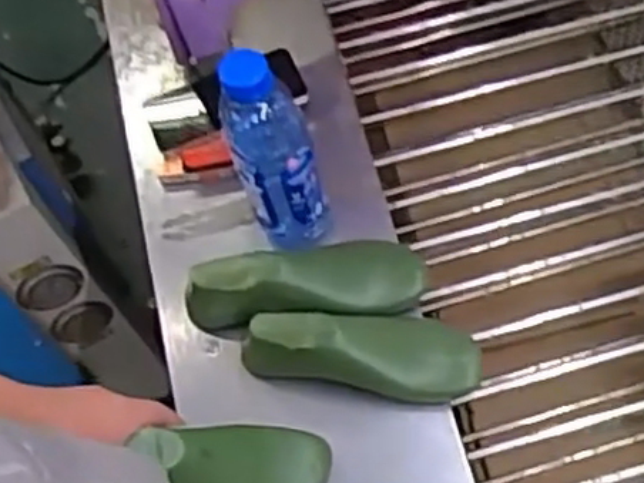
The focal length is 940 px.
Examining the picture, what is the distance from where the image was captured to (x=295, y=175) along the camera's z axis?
0.841m

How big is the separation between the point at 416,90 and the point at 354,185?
0.294m

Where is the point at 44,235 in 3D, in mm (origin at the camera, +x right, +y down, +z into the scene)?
(-338, -2, 1248)

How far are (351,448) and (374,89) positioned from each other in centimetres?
58.2

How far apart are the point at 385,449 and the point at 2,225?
2.036 ft

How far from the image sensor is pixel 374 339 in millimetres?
825

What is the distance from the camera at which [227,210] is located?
0.966 meters

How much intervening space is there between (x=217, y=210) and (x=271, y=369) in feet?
0.636

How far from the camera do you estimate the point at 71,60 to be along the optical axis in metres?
2.144

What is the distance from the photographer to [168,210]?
0.990 meters

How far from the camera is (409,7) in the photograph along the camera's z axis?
4.021 feet

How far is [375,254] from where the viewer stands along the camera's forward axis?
881 mm

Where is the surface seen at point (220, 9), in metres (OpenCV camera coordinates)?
(-0.095, -0.223, 0.986)

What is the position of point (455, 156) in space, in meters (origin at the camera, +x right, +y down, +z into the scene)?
(0.167, -0.105, 1.182)

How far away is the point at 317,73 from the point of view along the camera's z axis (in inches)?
41.42

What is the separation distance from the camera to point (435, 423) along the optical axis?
807 millimetres
